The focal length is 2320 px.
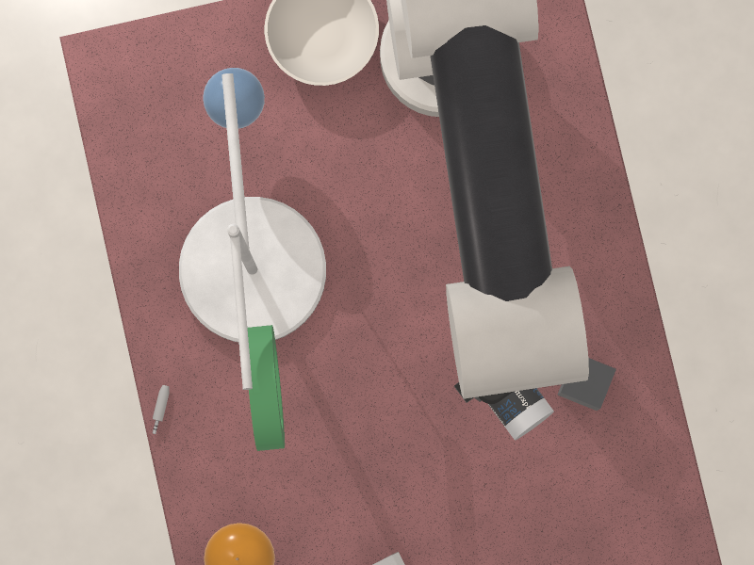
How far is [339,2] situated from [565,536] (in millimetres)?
581

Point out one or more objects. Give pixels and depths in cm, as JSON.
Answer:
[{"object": "ball", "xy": [243, 93], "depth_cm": 223.3}]

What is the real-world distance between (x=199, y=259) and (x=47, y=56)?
813 millimetres

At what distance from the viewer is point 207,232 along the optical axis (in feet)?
7.59

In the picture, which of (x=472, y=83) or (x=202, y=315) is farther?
(x=202, y=315)

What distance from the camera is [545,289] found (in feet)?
6.07

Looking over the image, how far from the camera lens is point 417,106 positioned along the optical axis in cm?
230.8

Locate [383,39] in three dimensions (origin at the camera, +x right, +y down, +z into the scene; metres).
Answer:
(0.006, -0.243, 2.314)

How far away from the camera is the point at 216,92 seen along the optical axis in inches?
87.99

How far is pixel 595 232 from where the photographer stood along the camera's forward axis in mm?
2327

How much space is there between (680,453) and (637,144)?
0.80 meters

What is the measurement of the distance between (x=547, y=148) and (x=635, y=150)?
0.70m

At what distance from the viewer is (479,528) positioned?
2.30 m

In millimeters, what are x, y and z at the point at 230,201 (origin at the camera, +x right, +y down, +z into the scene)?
(-146, -80, 2317)

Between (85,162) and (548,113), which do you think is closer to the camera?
(548,113)

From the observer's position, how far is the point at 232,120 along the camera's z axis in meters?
2.17

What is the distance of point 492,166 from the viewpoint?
1839 mm

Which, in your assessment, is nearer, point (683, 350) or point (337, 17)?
point (337, 17)
